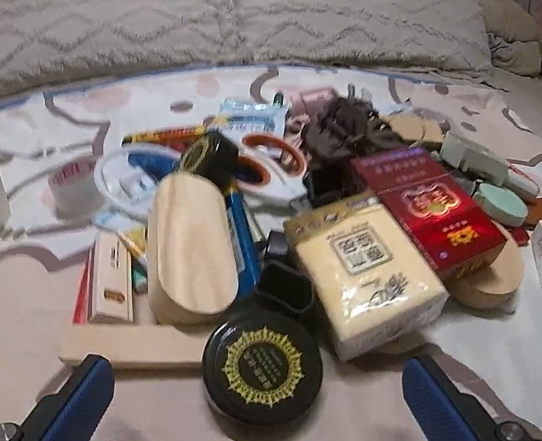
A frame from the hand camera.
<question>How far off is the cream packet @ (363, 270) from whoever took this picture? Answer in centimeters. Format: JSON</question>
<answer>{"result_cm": 14.7}</answer>
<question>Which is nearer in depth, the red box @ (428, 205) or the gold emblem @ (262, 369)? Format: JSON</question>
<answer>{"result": "gold emblem"}</answer>
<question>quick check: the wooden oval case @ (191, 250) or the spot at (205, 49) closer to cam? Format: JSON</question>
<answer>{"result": "wooden oval case @ (191, 250)"}</answer>
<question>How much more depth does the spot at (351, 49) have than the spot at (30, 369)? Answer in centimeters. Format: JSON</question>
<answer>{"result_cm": 48.1}</answer>
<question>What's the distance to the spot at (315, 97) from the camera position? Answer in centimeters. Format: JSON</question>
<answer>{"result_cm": 31.0}</answer>
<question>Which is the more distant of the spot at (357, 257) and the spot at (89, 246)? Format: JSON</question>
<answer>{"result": "spot at (89, 246)"}</answer>
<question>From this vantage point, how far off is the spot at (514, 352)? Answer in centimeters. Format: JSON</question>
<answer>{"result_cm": 15.0}</answer>
